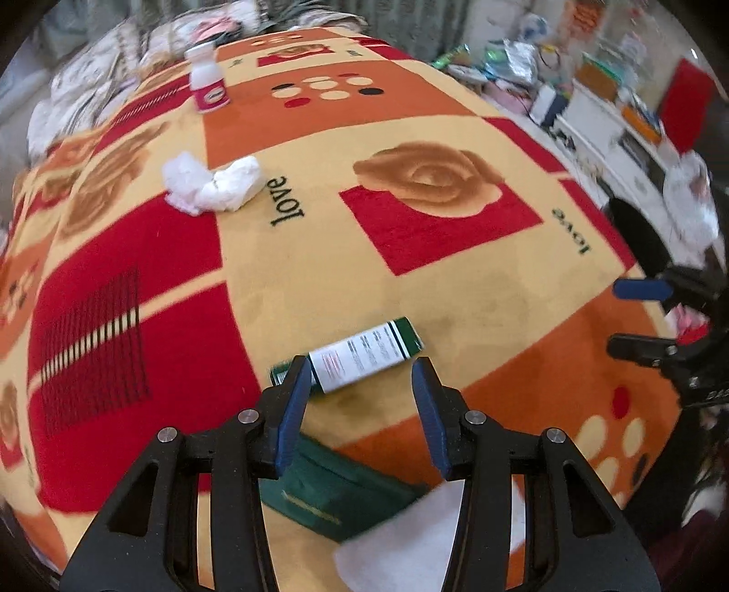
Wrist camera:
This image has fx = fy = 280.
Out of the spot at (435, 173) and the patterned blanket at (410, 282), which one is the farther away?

the spot at (435, 173)

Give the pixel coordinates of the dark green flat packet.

(332, 492)

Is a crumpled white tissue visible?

yes

